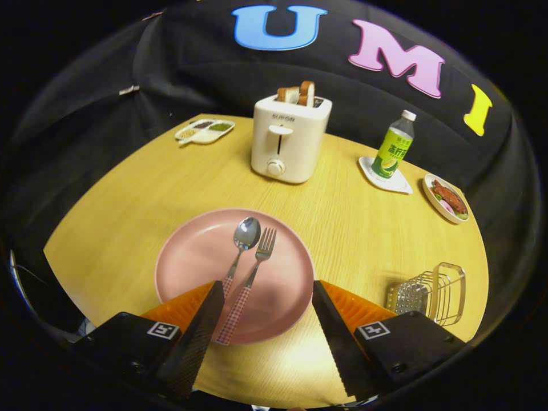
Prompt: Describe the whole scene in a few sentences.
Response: A light wooden table is set with a pink plate holding a spoon and fork, along with a white toaster, a green-labelled bottle, a divided dish, a small dish of food and a metal wire rack. Black fabric hangs behind the table, with colourful letters spelling UMI on it. Two gripper fingers with orange parts reach in from the bottom of the view.

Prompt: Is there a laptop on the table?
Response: No, there is no laptop on the table.

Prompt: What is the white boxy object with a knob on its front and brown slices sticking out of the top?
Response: A toaster.

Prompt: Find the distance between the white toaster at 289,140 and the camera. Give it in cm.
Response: 29.2 centimetres

